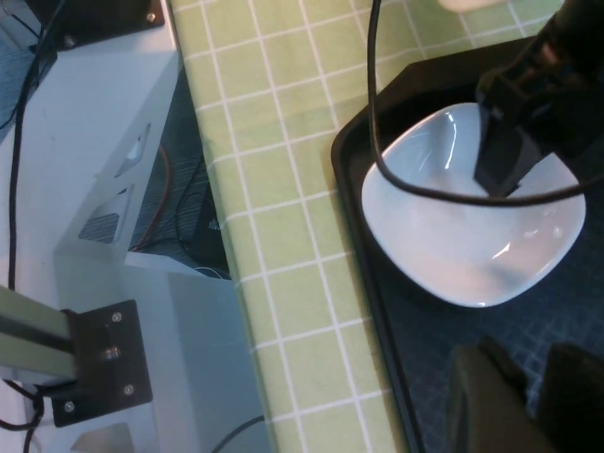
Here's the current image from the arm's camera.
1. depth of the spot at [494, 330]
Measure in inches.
About 14.5 inches.
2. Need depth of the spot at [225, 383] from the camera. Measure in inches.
29.0 inches.
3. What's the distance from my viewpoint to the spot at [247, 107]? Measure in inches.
It's about 17.3 inches away.
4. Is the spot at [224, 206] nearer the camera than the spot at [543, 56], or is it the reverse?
The spot at [543, 56].
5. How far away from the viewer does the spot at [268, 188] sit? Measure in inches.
The camera is 16.4 inches from the spot at [268, 188].
